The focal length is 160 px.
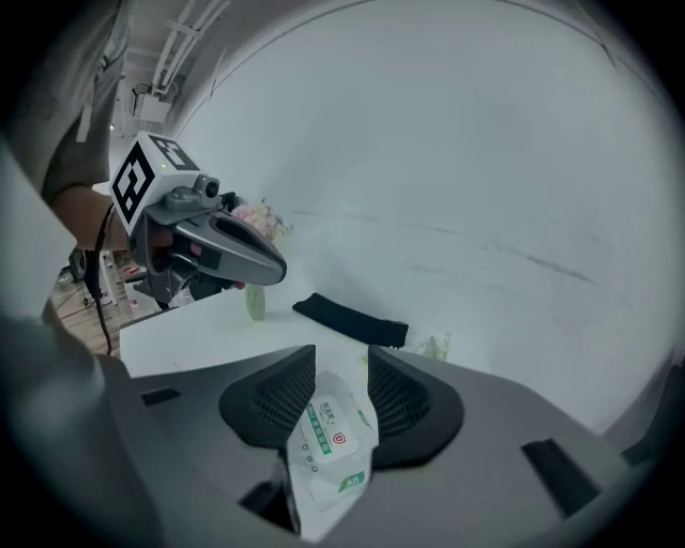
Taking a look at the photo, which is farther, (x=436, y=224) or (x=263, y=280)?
(x=436, y=224)

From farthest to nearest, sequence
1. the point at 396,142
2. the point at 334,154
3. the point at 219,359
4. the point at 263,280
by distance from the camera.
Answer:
the point at 334,154 → the point at 396,142 → the point at 219,359 → the point at 263,280

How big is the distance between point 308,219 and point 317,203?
61 mm

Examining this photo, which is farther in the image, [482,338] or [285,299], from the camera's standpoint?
[285,299]

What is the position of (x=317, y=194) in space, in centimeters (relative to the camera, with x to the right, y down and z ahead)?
(-8.4, -24.0, 47.8)

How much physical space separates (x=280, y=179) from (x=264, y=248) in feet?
1.672

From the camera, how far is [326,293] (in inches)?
21.97

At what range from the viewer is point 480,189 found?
28.8 cm

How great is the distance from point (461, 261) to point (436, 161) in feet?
0.833

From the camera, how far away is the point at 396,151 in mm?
348

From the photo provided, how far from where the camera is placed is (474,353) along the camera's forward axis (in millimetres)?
372

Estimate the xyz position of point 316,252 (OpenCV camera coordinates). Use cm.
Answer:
(-9.3, -6.1, 53.2)

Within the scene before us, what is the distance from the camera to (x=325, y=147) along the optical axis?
42.3 centimetres

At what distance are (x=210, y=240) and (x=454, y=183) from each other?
458 millimetres

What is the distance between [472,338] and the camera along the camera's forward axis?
1.217 ft

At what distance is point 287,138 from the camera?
472 millimetres

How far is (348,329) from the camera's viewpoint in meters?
0.433
